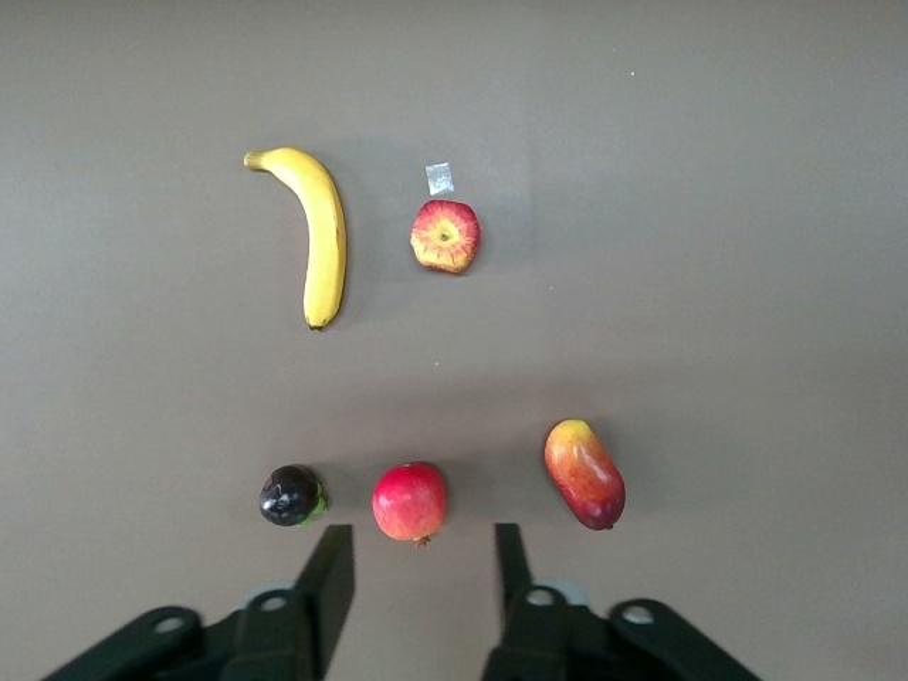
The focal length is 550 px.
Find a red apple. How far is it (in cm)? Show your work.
Pixel: (446, 234)
Opposite edges: (412, 227), (479, 243)
Span in the image = sqrt((479 - 412)^2 + (243 - 227)^2) = 69 px
Physical span: about 6.5 cm
Depth = focal length * physical span / span in the image = 550 * 6.5 / 69 = 51.8 cm
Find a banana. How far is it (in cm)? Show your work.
Pixel: (288, 163)
Opposite edges: (278, 148), (340, 304)
Span in the image = sqrt((340 - 278)^2 + (304 - 148)^2) = 168 px
Physical span: about 16.7 cm
Depth = focal length * physical span / span in the image = 550 * 16.7 / 168 = 54.7 cm
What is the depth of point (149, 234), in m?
0.584
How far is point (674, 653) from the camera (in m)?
0.097
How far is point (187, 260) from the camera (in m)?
0.587
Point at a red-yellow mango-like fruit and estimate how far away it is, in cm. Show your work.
Pixel: (585, 474)
Opposite edges: (557, 425), (614, 524)
Span in the image = sqrt((614 - 557)^2 + (524 - 425)^2) = 114 px
Physical span: about 11.4 cm
Depth = focal length * physical span / span in the image = 550 * 11.4 / 114 = 55.0 cm
